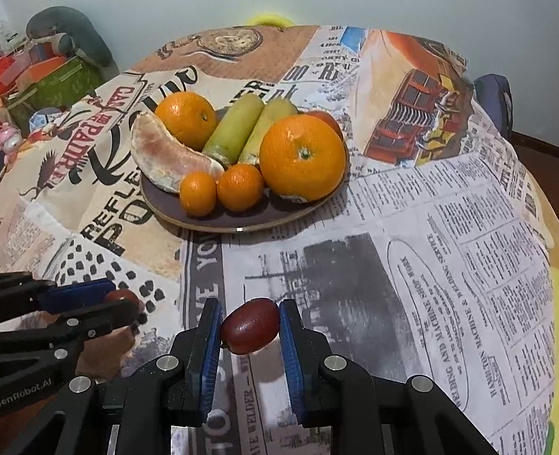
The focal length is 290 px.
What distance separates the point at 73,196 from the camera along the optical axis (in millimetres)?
265

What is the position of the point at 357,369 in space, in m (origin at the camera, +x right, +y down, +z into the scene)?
(0.023, 0.040, 0.073)

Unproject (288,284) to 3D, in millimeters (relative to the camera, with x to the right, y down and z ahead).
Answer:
(6, 38, 190)

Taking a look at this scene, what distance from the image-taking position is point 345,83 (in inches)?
14.38

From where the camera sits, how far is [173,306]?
0.573 feet

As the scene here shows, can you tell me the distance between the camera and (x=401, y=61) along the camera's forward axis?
37.7 cm

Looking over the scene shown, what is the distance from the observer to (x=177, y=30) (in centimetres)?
110.2

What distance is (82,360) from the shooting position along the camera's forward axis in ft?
0.458

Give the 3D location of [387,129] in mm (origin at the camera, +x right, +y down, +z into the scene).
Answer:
(120, -106, 289)

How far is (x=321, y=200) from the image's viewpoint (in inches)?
8.32

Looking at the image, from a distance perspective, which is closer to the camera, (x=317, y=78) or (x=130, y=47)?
(x=317, y=78)

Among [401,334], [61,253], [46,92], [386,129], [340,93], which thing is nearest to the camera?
[401,334]

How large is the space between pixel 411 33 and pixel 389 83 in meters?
1.028

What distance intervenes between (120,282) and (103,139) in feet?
0.727

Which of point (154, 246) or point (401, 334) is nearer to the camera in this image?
point (401, 334)

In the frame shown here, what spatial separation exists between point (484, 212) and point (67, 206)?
1.381 feet

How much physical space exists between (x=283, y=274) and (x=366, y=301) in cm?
5.9

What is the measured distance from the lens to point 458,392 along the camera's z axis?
0.129m

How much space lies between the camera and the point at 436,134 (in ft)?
0.927

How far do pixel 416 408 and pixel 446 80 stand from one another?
491mm

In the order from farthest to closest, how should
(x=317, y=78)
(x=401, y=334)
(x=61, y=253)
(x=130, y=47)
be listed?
1. (x=130, y=47)
2. (x=317, y=78)
3. (x=61, y=253)
4. (x=401, y=334)

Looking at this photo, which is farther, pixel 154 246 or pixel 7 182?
pixel 7 182

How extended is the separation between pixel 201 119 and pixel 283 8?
1.152 metres
